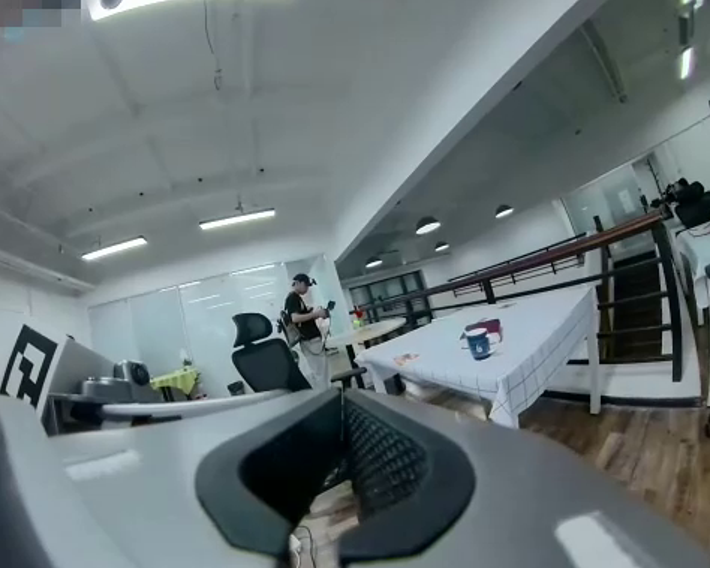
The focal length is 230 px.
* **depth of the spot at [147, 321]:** 330 cm
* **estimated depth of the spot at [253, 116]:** 238 cm
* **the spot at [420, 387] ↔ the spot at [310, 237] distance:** 354 cm
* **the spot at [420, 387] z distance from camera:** 226 cm
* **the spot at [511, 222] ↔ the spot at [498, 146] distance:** 254 cm
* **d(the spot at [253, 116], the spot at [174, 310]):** 365 cm
